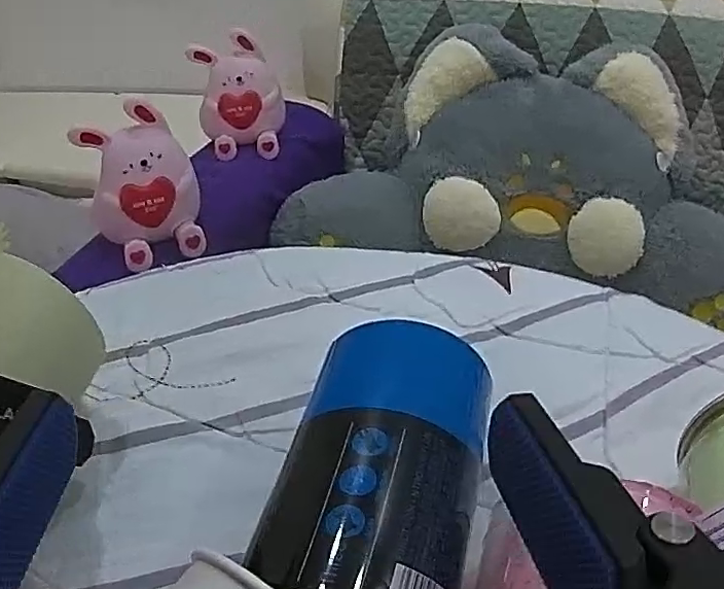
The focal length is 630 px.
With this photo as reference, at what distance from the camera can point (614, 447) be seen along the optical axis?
245 millimetres

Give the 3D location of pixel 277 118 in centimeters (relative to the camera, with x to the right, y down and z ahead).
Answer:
(-11.1, -23.3, 81.9)

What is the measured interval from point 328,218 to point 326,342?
1.534 ft

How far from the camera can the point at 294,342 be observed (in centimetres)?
30.5

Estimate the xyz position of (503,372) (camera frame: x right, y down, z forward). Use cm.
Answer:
(6.5, 3.6, 28.5)

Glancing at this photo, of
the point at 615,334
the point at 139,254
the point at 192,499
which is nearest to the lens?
the point at 192,499

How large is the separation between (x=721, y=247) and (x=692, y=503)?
1.884ft

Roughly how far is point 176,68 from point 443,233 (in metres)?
0.83

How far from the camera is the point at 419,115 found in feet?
2.65

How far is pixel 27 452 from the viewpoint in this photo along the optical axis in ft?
0.30

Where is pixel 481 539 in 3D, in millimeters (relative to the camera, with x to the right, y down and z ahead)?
(40, 78, 191)

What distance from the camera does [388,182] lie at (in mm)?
800

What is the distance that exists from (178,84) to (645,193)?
3.341 feet

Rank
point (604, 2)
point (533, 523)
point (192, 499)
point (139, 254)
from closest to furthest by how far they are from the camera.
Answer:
1. point (533, 523)
2. point (192, 499)
3. point (139, 254)
4. point (604, 2)

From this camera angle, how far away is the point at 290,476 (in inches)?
7.30

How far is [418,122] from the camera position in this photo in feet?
2.65

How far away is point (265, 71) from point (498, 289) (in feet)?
1.89

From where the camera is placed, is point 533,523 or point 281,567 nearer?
point 533,523

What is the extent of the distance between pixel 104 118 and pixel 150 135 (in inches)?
30.10

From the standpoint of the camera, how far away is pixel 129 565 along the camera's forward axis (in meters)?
0.21

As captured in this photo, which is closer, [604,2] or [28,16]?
[604,2]

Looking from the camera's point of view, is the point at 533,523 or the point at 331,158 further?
the point at 331,158

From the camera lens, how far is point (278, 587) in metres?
0.15
